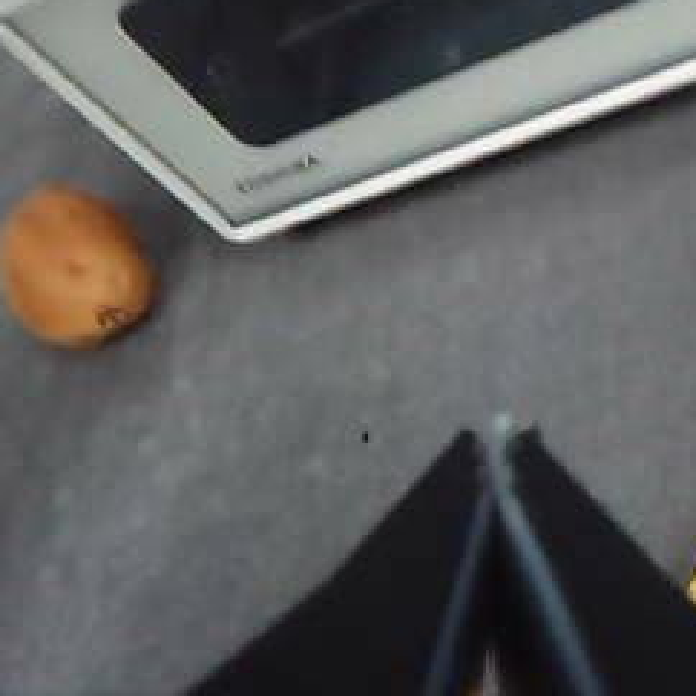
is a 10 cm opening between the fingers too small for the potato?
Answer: No
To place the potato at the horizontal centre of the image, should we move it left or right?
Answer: Right
